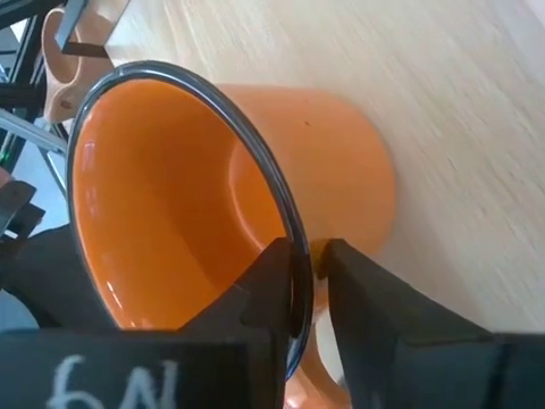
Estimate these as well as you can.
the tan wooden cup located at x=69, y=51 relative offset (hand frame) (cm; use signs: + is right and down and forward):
-14.8, -6.6, +17.0
